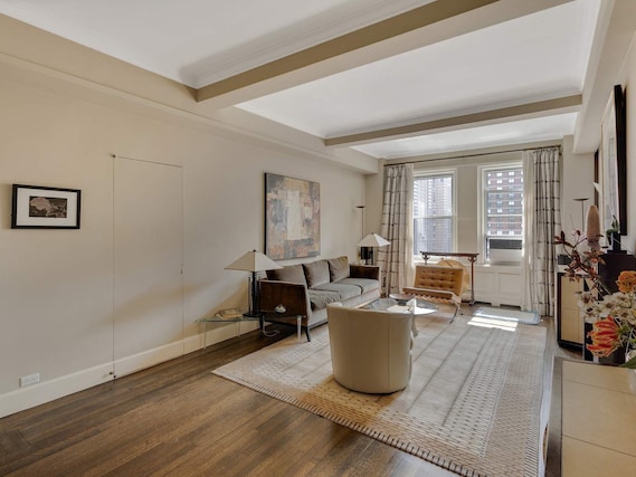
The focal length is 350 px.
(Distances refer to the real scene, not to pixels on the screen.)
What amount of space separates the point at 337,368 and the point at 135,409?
5.44 feet

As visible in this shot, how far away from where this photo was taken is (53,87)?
2.77 meters

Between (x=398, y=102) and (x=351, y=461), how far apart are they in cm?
375

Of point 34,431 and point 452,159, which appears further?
point 452,159

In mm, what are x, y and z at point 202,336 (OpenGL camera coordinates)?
(-1372, -1171, -4144)

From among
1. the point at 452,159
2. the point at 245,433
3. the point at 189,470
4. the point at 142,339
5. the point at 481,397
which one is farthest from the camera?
the point at 452,159

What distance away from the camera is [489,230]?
255 inches

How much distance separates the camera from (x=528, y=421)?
2.55 m

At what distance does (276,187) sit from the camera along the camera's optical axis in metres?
5.16

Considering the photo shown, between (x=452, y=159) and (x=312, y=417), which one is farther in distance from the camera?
(x=452, y=159)

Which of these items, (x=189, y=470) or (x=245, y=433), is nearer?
(x=189, y=470)

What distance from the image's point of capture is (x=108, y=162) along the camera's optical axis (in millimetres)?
3253

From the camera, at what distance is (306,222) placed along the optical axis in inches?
229

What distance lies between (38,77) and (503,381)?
4.59 m

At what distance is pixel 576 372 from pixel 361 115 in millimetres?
3951

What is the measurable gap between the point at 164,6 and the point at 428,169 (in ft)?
18.5

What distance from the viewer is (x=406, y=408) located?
2.72 metres

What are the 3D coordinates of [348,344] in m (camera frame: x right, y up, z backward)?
(0.25, -0.89, -2.94)

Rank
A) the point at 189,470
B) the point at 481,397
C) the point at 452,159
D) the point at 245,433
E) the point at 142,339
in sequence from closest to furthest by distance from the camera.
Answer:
the point at 189,470
the point at 245,433
the point at 481,397
the point at 142,339
the point at 452,159

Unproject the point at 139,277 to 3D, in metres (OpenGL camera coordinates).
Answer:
(-1.82, -0.40, -3.53)

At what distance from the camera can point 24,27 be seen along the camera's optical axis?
2.46 metres

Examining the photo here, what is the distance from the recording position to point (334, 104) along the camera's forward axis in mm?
4324

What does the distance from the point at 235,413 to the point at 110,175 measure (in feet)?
7.92
